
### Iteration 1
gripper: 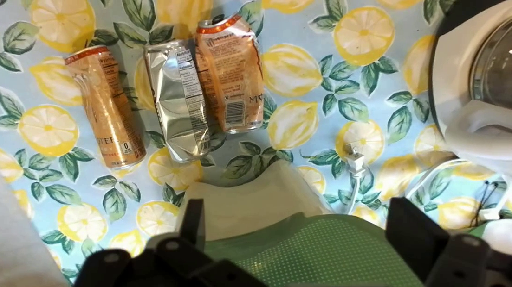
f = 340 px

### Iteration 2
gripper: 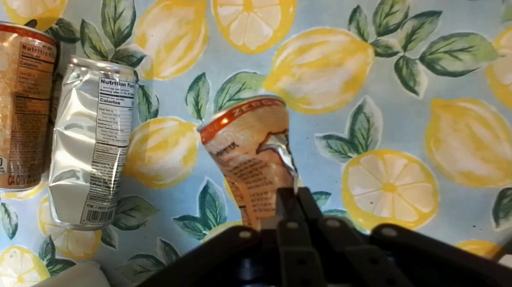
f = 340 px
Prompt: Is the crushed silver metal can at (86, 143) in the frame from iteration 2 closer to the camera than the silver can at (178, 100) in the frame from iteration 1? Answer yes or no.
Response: yes

